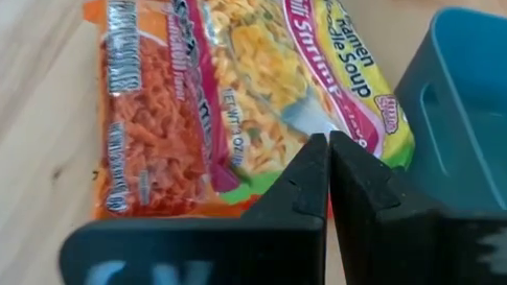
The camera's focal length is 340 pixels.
How far vertically does the green-edged Maruchan packet sit from the gripper's forward line, in the gripper's own frame? 0.009 m up
If we only count the gripper's forward direction, how far is the green-edged Maruchan packet from the fingertips? approximately 0.054 m
With respect to the gripper, is the green-edged Maruchan packet located on the left or on the right? left
